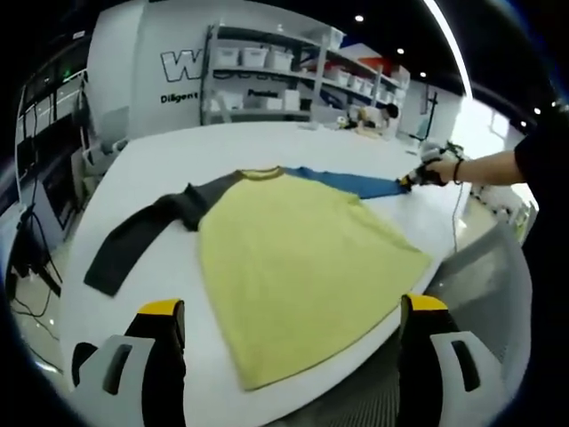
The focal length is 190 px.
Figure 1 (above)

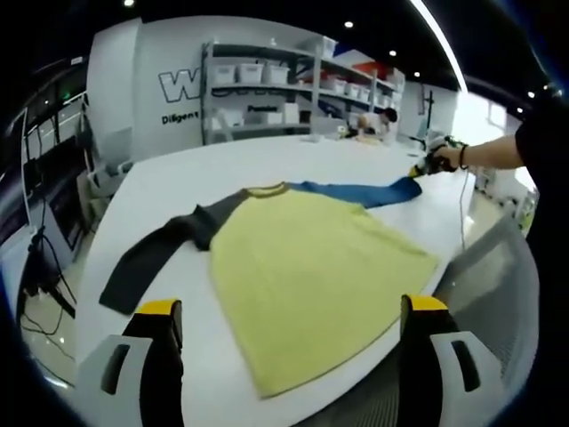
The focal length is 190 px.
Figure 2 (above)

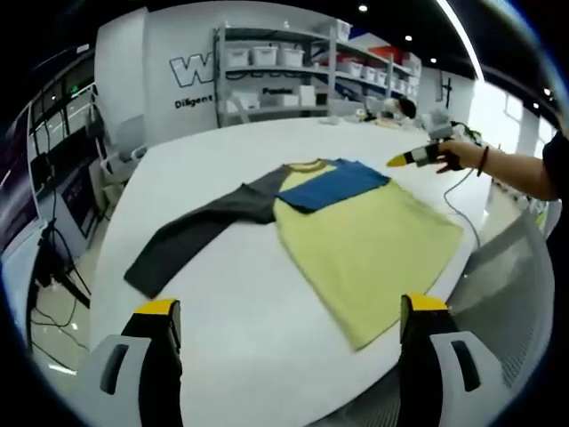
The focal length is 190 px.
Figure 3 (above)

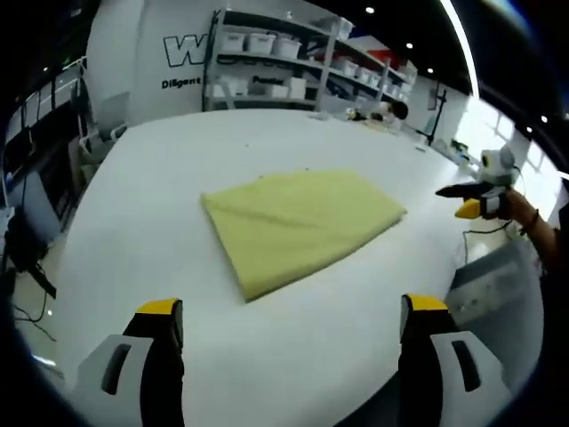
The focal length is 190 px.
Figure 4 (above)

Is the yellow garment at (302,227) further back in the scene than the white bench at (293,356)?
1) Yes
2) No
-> 1)
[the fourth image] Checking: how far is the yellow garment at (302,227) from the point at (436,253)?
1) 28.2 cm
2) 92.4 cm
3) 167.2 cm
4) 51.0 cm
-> 1)
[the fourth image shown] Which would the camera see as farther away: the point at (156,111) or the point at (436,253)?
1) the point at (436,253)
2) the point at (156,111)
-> 2)
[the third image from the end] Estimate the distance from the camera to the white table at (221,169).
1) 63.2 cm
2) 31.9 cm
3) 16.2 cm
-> 1)
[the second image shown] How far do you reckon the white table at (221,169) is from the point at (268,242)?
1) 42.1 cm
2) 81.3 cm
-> 1)
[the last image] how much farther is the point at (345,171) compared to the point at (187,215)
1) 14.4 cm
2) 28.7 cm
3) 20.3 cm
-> 3)
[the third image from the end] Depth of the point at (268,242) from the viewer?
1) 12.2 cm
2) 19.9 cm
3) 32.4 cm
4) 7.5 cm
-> 3)
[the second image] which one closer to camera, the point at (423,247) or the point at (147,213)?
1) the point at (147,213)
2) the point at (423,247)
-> 2)
